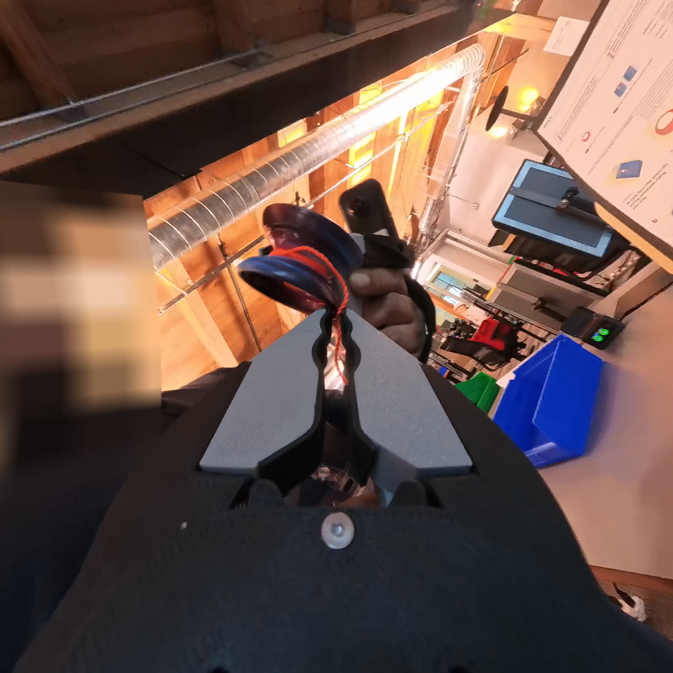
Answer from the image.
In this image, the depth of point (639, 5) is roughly forty-four centimetres.
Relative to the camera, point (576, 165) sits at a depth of fifty-eight centimetres.
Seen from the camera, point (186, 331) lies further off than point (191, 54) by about one hundred twenty-nine centimetres.
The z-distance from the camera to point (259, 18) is two hundred fifteen centimetres.
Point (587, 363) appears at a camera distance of sixty-five centimetres.
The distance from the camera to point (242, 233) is three hundred fourteen centimetres.
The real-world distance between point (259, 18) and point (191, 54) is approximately sixty-eight centimetres.
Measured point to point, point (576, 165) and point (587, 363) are forty-three centimetres apart.
